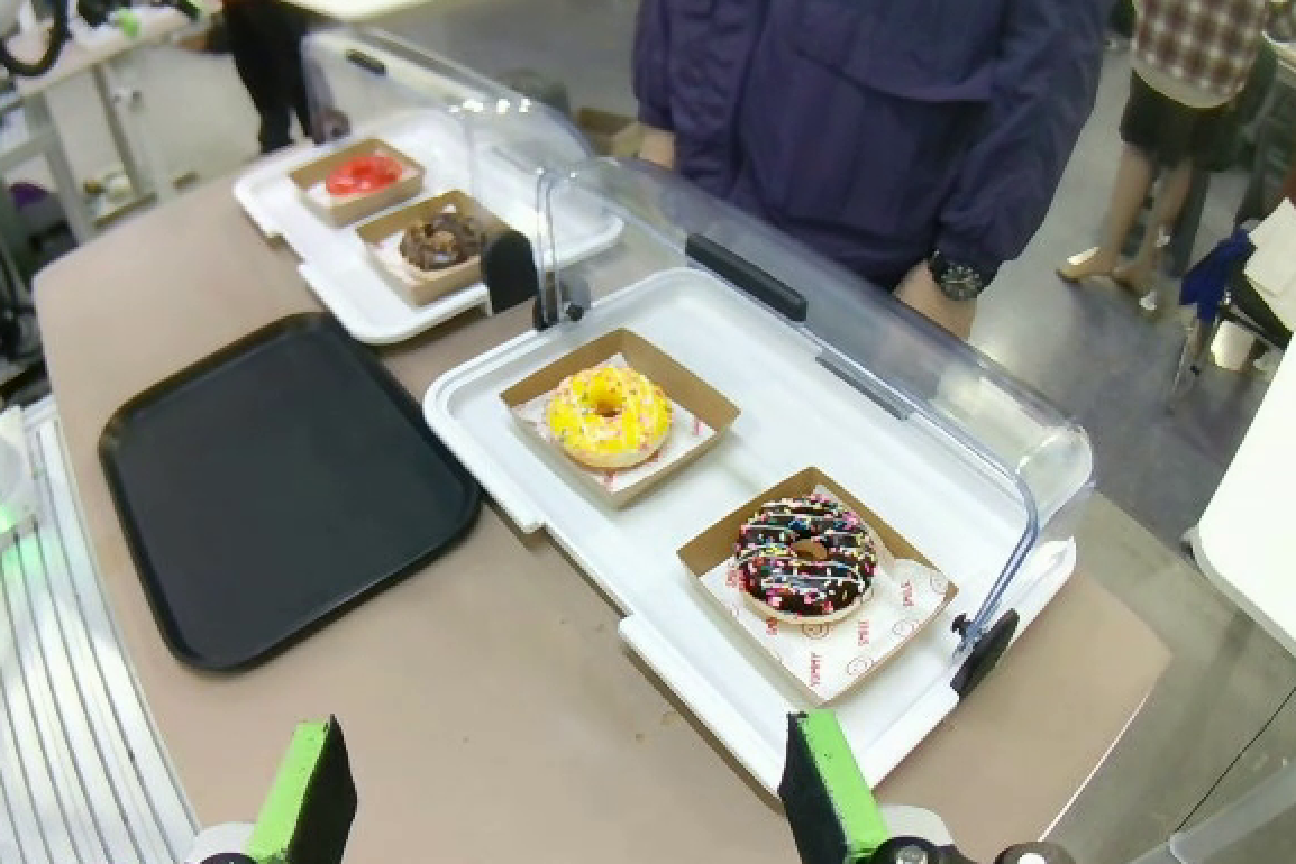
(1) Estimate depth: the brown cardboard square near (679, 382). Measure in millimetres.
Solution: 650 millimetres.
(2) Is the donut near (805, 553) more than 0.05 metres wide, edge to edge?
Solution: Yes.
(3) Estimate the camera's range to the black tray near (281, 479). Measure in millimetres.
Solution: 620 millimetres.
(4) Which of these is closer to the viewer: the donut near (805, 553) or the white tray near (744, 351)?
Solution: The donut.
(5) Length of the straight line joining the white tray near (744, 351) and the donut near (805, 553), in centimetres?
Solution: 25.0 centimetres.
